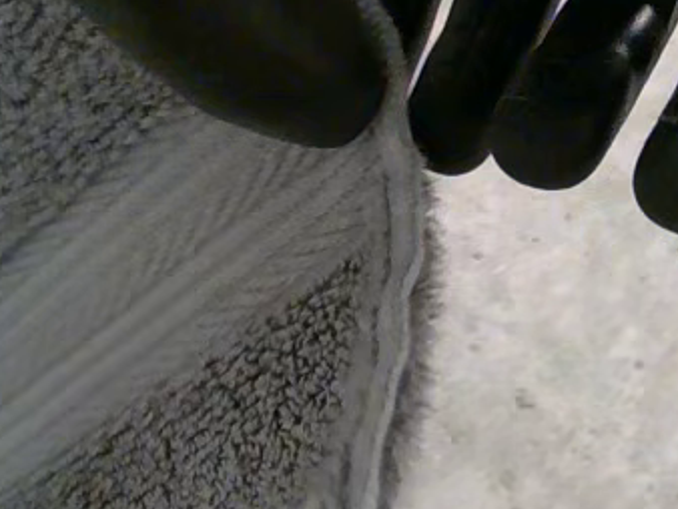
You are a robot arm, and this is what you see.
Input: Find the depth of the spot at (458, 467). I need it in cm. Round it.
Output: Approximately 53 centimeters.
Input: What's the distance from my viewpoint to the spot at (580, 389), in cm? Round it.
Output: It's roughly 55 centimeters from the lens.
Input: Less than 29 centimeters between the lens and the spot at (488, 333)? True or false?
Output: False
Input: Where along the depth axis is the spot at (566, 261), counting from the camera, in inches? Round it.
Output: Estimated at 22 inches.
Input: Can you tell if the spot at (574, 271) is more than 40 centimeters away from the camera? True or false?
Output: True
